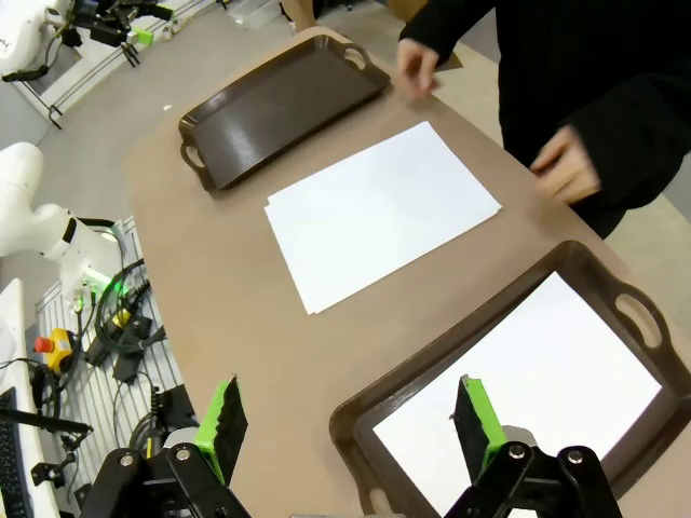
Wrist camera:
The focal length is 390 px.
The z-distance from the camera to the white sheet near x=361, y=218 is 56.4 centimetres.
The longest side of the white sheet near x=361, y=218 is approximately 30.2 centimetres.
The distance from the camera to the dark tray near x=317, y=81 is 73.1 centimetres.
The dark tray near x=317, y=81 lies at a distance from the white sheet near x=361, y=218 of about 36.0 centimetres.
